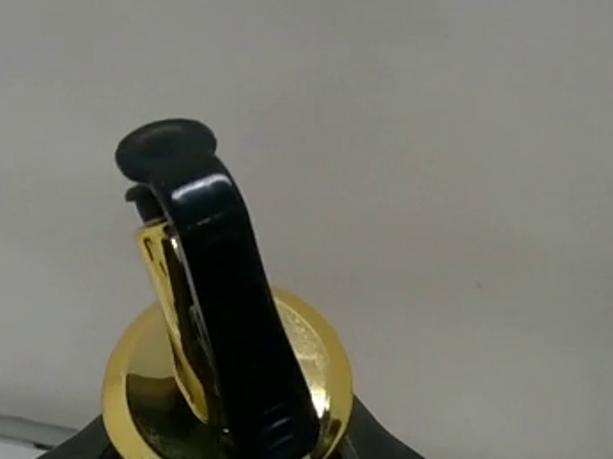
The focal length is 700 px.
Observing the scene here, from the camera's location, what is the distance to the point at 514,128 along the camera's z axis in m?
0.32

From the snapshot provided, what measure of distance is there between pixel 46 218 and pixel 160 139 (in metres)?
0.34

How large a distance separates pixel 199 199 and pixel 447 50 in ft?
0.77

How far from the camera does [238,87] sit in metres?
0.32

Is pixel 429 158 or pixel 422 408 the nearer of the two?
pixel 429 158

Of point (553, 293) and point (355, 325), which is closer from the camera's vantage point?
point (553, 293)

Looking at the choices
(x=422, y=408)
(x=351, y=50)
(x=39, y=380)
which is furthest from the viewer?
(x=39, y=380)

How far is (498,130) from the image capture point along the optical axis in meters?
0.32

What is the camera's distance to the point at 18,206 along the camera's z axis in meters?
0.40

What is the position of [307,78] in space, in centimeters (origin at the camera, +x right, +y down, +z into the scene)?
(0.0, -6.5, 31.3)

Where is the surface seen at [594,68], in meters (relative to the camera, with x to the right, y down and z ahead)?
(0.114, -0.063, 0.290)

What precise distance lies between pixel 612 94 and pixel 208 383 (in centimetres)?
25.8

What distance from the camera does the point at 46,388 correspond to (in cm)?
54.6

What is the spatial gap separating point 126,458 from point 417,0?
0.23 m

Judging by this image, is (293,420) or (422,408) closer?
(293,420)

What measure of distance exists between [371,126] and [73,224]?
0.611ft

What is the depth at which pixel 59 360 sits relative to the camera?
1.678 feet

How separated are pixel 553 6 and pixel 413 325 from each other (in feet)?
0.66

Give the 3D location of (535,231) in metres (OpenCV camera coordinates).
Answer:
(0.113, 0.002, 0.353)

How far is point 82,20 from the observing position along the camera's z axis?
30.9 centimetres

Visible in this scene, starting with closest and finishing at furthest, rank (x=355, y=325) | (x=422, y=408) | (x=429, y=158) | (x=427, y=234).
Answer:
(x=429, y=158), (x=427, y=234), (x=355, y=325), (x=422, y=408)

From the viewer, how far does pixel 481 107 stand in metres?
0.31

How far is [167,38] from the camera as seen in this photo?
30.9 centimetres
